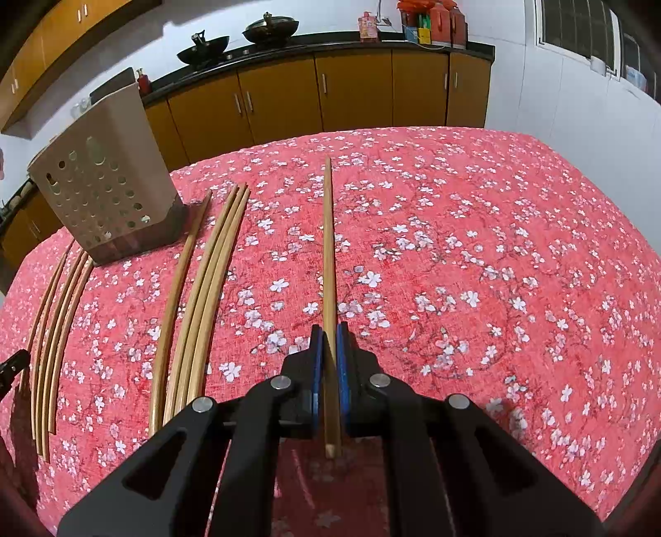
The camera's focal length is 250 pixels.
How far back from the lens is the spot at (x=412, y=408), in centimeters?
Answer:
That's 6.0 cm.
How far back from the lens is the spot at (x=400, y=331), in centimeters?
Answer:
That's 12.9 cm.
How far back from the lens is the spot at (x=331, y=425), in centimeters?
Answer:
That's 9.8 cm.
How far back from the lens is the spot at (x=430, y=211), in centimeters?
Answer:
That's 19.3 cm.
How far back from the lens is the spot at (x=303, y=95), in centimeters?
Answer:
That's 107.7 cm.
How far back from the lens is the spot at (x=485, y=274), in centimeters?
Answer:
That's 14.5 cm.
